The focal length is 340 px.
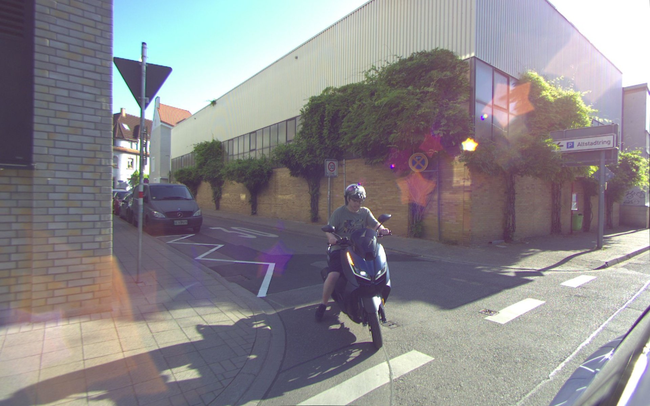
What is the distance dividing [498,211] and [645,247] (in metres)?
4.90

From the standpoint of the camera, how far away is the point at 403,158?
37.8 feet

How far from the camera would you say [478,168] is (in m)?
10.1

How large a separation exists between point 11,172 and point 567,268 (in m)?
9.99

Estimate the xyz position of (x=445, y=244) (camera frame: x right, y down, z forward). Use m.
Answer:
(3.71, 1.30, 10.02)

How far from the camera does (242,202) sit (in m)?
23.0

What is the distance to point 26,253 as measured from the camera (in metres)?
3.68

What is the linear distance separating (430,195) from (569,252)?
3965 mm

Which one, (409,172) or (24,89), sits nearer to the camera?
(24,89)

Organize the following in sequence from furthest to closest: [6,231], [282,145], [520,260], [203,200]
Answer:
[203,200] → [282,145] → [520,260] → [6,231]

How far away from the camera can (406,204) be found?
38.9 ft

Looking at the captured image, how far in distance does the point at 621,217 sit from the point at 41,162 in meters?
26.5

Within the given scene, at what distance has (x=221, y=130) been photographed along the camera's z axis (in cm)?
2624

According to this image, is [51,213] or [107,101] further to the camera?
[107,101]

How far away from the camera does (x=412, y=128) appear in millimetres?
9439

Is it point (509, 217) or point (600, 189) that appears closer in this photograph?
point (509, 217)

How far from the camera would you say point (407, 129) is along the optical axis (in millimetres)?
9984

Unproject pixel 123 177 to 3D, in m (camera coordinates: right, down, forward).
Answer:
(-32.87, -3.48, 56.11)

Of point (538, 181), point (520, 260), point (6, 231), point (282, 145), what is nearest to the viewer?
point (6, 231)

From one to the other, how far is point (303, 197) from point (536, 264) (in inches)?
434

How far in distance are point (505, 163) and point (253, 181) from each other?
44.2 ft

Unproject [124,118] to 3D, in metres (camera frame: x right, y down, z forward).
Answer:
(-34.96, -13.81, 59.78)

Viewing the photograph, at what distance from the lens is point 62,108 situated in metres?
3.81
